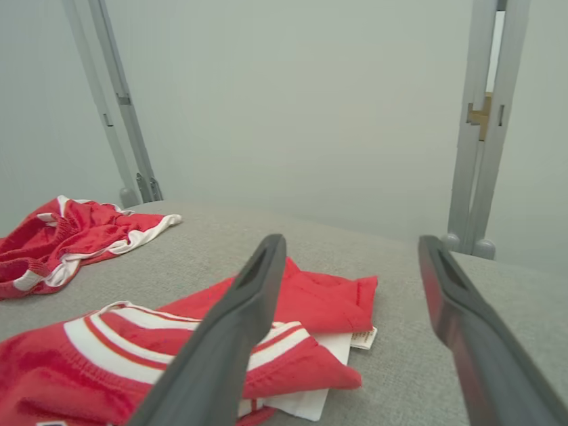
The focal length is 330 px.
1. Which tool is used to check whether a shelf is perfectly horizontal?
A spirit level
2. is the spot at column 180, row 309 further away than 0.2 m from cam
yes
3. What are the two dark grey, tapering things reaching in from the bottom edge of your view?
The gripper's fingers
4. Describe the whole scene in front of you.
Crumpled red and white fabric items lie on a grey surface, with one heap at the left and more in the foreground. Pale panels with metal-coloured uprights stand behind them. Your two gripper fingers reach in from the bottom of the view.
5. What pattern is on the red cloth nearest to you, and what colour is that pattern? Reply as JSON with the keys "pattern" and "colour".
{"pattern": "stripes", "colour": "white"}
